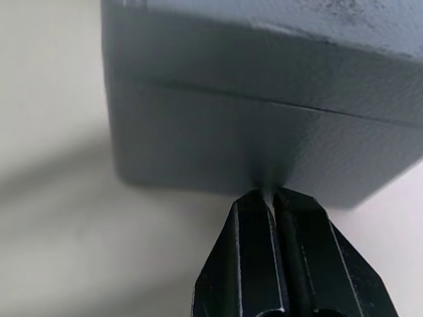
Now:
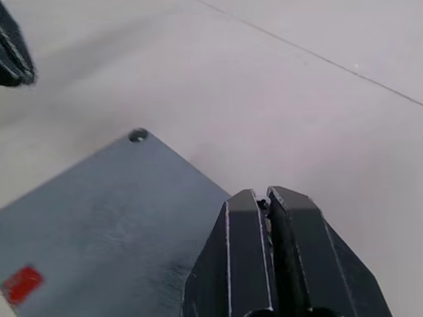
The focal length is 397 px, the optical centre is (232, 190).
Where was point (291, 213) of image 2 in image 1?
on the gripper
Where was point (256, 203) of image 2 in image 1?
on the gripper
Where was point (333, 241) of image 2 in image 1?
on the gripper
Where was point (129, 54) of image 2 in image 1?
out of view
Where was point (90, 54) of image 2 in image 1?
out of view
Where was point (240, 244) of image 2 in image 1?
on the gripper
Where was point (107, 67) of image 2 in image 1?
out of view
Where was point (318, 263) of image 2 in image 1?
on the gripper
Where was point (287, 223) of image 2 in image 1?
on the gripper
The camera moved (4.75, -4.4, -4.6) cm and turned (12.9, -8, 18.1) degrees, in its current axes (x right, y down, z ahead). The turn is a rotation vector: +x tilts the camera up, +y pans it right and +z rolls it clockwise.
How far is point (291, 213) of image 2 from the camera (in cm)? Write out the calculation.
Match in image 1: it moves with the camera, so can't triangulate
Estimated depth ≈ 8.0 cm
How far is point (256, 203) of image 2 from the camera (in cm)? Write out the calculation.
Match in image 1: it moves with the camera, so can't triangulate
Estimated depth ≈ 9.8 cm
